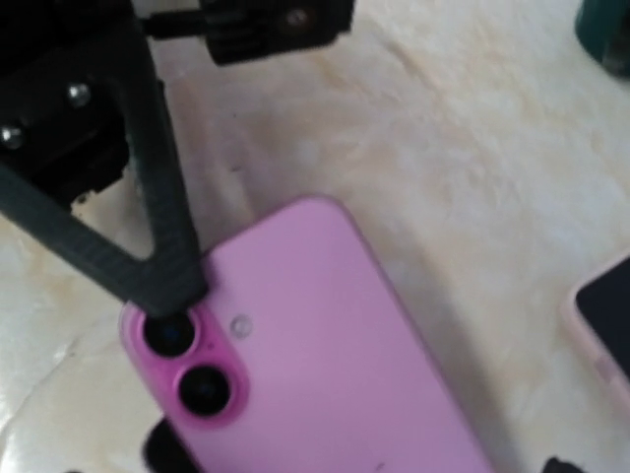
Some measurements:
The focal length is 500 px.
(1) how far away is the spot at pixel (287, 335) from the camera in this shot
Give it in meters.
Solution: 0.130m
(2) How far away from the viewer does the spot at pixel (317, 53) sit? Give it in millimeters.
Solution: 295mm
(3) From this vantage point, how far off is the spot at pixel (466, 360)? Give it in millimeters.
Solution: 201mm
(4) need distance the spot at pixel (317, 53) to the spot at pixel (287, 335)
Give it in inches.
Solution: 8.4in
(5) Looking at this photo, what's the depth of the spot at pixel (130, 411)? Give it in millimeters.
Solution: 183mm
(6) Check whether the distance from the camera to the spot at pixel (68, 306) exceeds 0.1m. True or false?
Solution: True
